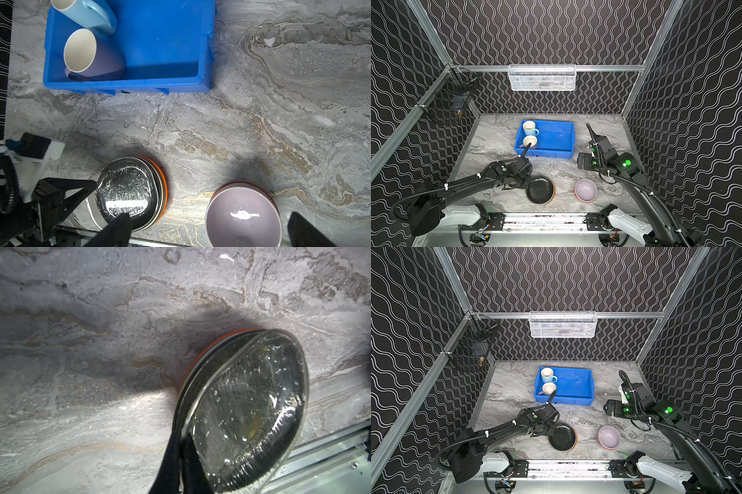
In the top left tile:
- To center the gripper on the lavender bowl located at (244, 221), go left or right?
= right
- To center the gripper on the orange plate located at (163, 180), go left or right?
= left
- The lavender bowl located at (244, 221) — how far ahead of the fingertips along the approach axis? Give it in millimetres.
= 124
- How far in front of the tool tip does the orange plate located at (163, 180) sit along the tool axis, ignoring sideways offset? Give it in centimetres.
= 20
